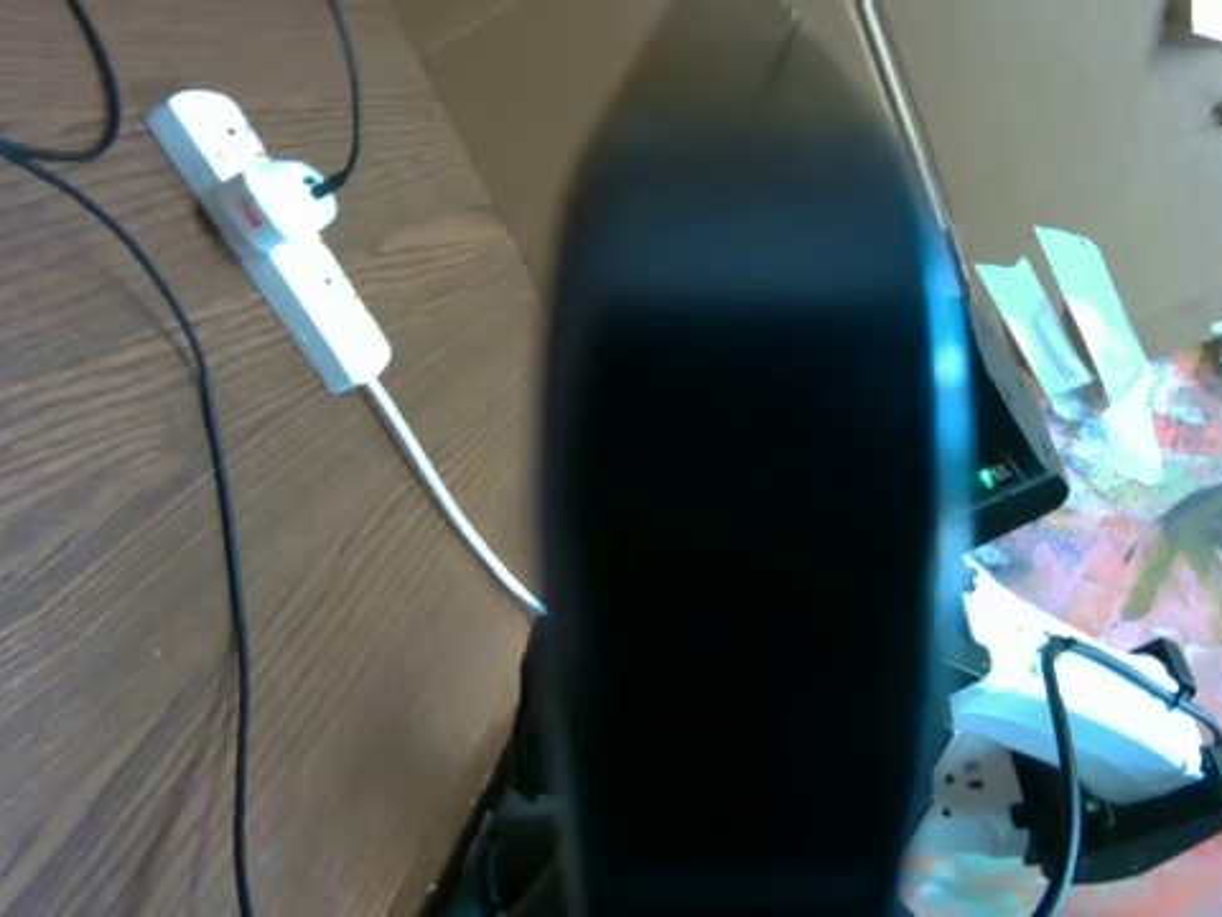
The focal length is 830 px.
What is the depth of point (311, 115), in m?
0.664
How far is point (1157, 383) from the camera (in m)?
0.936
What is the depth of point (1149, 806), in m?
0.412
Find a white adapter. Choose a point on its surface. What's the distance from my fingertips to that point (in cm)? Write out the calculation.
Where the fingertips would meet: at (724, 753), depth ≈ 9.5 cm
White adapter: at (253, 189), depth ≈ 50.5 cm
Ahead = object depth - fingertip depth = 50.5 - 9.5 = 41.0 cm
Right of the fingertips ≈ -29.4 cm
Down from the fingertips ≈ -20.0 cm
Distance = √(ahead² + right² + down²) = √(41.0² + (-29.4)² + (-20.0)²) = 54.3 cm
